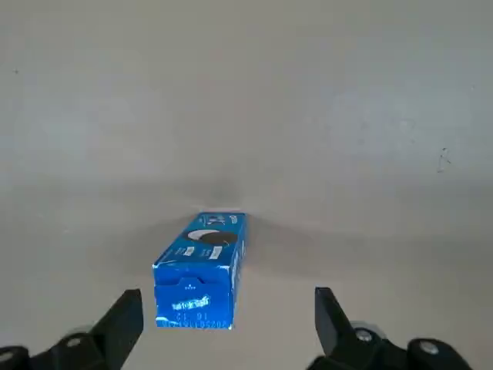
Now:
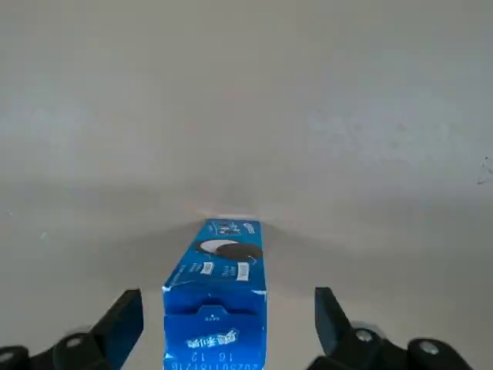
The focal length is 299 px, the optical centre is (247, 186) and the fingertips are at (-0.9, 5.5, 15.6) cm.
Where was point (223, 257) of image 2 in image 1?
[204, 242]
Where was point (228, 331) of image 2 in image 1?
[202, 296]
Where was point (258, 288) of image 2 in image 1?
[223, 264]
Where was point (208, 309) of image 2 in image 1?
[186, 280]
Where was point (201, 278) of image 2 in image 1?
[182, 258]
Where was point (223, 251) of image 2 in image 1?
[205, 238]
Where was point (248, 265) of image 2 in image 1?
[222, 248]
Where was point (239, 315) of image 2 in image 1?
[210, 284]
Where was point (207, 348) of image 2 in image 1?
[187, 309]
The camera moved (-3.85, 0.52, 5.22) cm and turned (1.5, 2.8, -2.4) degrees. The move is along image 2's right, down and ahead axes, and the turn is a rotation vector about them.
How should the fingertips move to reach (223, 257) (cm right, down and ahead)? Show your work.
Match in image 1: (204, 242)
Lens distortion: small
Corrected for the turn = (204, 242) rotated by (-1.5, -2.8, 2.4) degrees = (186, 248)
Parallax in x = 186 - 223 = -37 px
Pixels from centre = 186 - 247 = -61 px
Depth = (focal length * move right - pixels from centre * move ahead) / parallax = (299 * (-3.85) - (-61) * 5.22) / (-37) = (-1151.15 - (-318.42)) / (-37) = -832.73 / (-37) = 22.5 cm
Right of the camera = (x - centre x) * depth / focal length = (223 - 247) * 22.5 / 299 = -1.8 cm
Down from the camera = (y - centre y) * depth / focal length = (257 - 186) * 22.5 / 299 = 5.3 cm
Offset = (right, down, depth) - fingertips = (-1.8, 5.3, 22.5) - (-0.9, 5.5, 15.6) = (-0.9, -0.2, 6.9) cm
Between the fingers? no
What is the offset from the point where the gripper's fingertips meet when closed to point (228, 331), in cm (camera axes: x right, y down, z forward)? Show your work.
Match in image 1: (202, 296)
Lens distortion: small
Corrected for the turn = (202, 296) rotated by (-1.5, -2.8, 2.4) degrees = (182, 304)
Parallax in x = 182 - 228 = -46 px
Pixels from centre = 182 - 247 = -65 px
Depth = (focal length * move right - pixels from centre * move ahead) / parallax = (299 * (-3.85) - (-65) * 5.22) / (-46) = (-1151.15 - (-339.3)) / (-46) = -811.85 / (-46) = 17.6 cm
Right of the camera = (x - centre x) * depth / focal length = (228 - 247) * 17.6 / 299 = -1.1 cm
Down from the camera = (y - centre y) * depth / focal length = (331 - 186) * 17.6 / 299 = 8.5 cm
Offset = (right, down, depth) - fingertips = (-1.1, 8.5, 17.6) - (-0.9, 5.5, 15.6) = (-0.2, 3.0, 2.0) cm
Between the fingers? no
